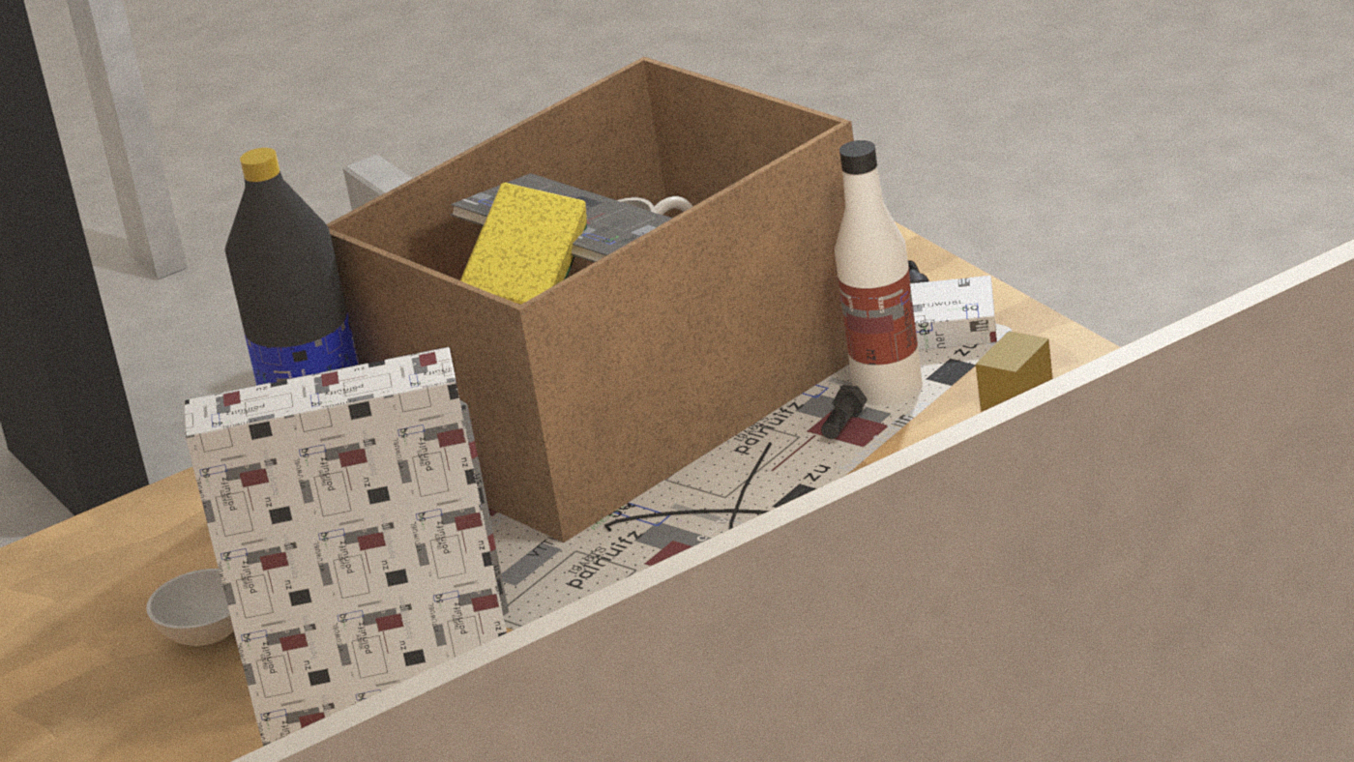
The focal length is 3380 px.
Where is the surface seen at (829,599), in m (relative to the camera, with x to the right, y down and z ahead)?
(0.100, 0.144, 2.222)

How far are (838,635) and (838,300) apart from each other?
72.1cm

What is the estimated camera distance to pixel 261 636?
244.6 centimetres

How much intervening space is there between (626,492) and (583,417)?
93 mm

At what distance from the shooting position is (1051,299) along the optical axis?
4453 millimetres

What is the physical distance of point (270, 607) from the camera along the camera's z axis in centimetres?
243.6

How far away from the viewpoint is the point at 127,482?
14.047 feet

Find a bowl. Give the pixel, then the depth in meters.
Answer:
(191, 608), 2.745 meters

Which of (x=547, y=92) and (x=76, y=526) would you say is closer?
(x=76, y=526)

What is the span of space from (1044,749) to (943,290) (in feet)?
2.267

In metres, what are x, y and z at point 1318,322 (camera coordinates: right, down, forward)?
(0.452, -0.041, 2.377)

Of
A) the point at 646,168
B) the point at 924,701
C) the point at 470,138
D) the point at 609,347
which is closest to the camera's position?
the point at 924,701

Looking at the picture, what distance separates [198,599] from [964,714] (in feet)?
2.373

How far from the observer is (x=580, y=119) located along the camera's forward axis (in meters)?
3.001

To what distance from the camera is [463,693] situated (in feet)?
6.847

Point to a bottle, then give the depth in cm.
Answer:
(875, 286), 282.5 cm

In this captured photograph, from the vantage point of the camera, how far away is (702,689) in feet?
7.190

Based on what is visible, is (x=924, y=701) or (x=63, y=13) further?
(x=63, y=13)

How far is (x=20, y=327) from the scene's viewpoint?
4.190 meters
